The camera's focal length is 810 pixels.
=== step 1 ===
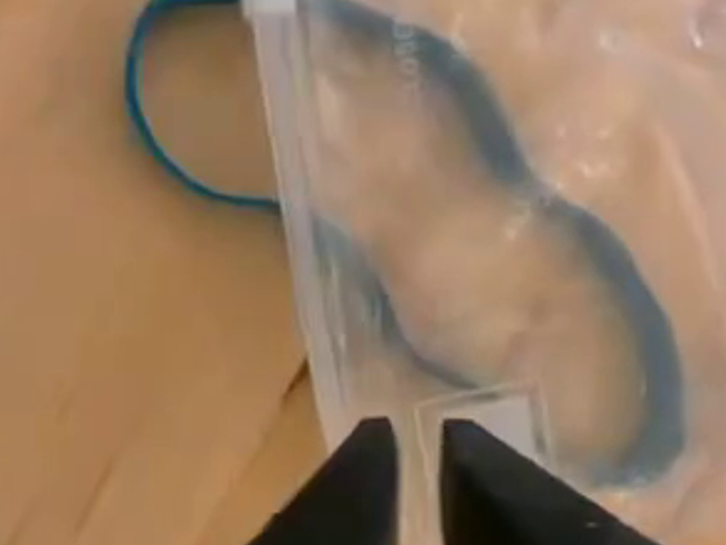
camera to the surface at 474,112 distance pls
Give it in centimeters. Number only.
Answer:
19.1
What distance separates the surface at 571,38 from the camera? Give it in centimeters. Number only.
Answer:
19.7
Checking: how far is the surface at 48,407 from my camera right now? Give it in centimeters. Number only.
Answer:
16.6
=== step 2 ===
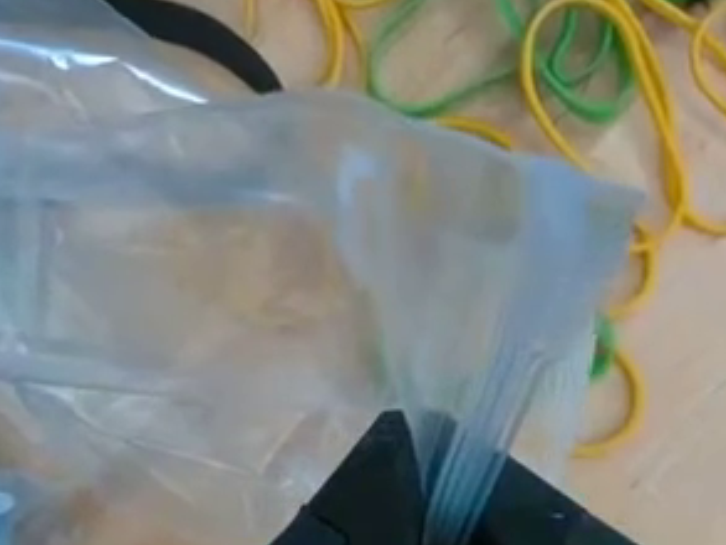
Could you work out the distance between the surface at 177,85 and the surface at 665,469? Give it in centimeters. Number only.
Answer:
15.6
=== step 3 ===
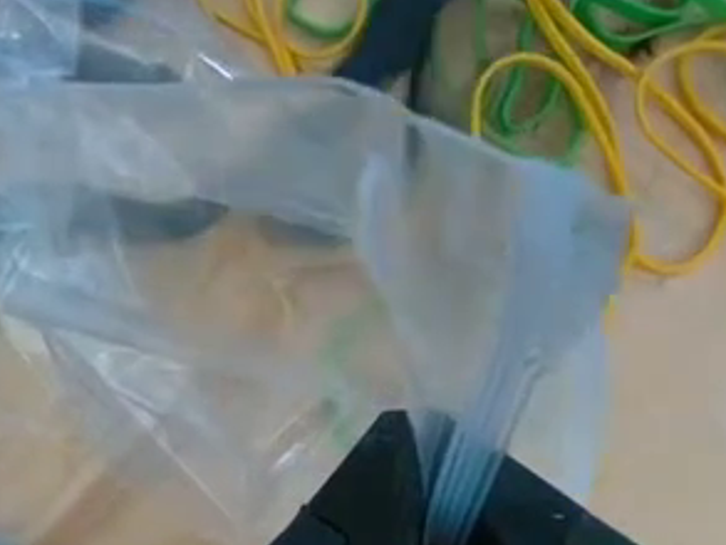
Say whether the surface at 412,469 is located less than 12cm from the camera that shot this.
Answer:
Yes.
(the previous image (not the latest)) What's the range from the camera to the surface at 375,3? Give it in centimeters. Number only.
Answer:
22.5
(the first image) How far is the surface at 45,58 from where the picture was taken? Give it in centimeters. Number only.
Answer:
16.1
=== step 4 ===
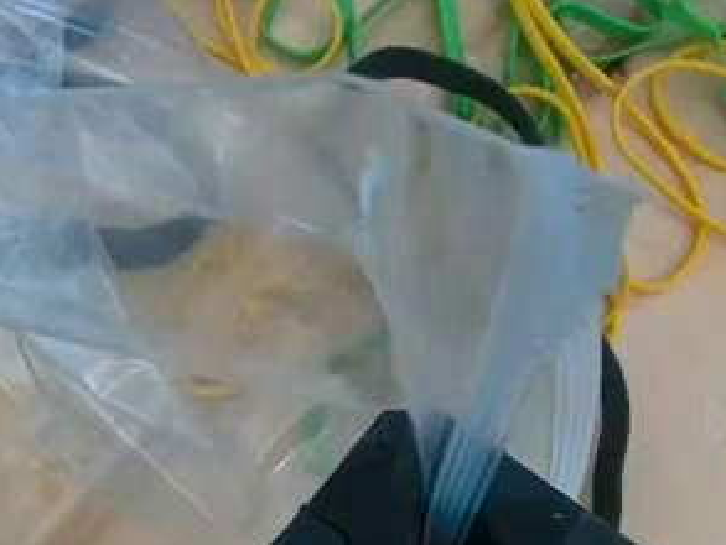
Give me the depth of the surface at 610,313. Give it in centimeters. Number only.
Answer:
21.2
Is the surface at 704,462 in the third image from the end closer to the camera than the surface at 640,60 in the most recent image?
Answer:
Yes.
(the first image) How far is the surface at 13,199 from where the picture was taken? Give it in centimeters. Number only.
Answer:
16.1
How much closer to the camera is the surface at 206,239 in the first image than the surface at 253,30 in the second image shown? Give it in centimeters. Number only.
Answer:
5.1
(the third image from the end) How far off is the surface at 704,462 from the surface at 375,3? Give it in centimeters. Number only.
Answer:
14.6
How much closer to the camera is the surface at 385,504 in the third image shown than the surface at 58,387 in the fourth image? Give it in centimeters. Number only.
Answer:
12.1
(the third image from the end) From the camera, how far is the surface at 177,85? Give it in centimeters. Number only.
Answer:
20.9
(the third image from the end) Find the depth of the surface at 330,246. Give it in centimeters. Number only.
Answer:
19.7
